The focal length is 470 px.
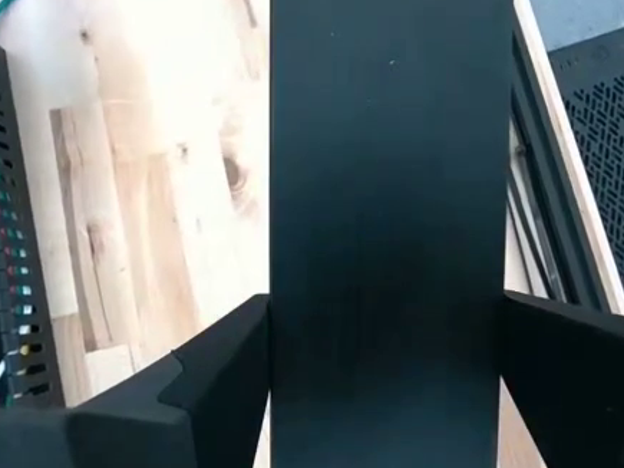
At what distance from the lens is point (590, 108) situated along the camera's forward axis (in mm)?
618

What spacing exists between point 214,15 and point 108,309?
251 millimetres

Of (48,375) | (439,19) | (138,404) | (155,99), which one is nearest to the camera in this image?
(138,404)

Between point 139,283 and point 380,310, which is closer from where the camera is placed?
point 380,310

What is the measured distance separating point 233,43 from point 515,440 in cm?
37.2

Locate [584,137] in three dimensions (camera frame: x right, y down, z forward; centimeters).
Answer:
(37.2, -13.2, 61.4)

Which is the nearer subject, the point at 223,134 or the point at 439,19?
the point at 439,19

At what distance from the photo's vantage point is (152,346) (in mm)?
352

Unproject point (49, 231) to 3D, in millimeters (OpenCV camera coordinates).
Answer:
(-205, -2, 370)

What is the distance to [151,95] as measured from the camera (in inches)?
15.00

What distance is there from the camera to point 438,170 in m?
0.092

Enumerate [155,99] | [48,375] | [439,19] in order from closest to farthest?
1. [439,19]
2. [48,375]
3. [155,99]

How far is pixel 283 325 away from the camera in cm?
9.6

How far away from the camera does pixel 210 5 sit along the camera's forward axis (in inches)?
15.32

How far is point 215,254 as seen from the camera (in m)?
0.358

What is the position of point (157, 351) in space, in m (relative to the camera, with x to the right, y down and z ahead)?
(-0.115, 0.087, 0.351)

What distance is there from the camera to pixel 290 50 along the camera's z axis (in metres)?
0.091

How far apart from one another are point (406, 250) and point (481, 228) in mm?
16

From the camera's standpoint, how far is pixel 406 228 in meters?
0.093

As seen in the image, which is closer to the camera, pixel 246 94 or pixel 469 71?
pixel 469 71

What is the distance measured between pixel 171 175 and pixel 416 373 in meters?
0.313

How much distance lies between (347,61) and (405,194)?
2.8cm

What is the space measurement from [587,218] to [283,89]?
317 mm
